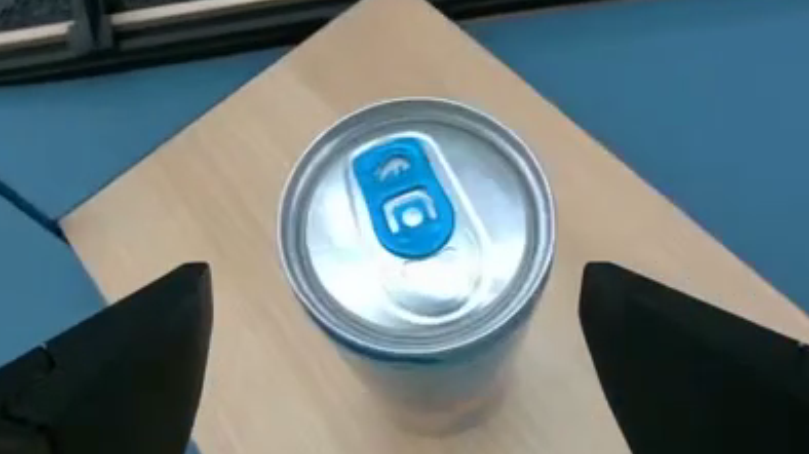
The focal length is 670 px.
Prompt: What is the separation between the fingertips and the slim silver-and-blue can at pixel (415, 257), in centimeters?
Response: 2.6 centimeters

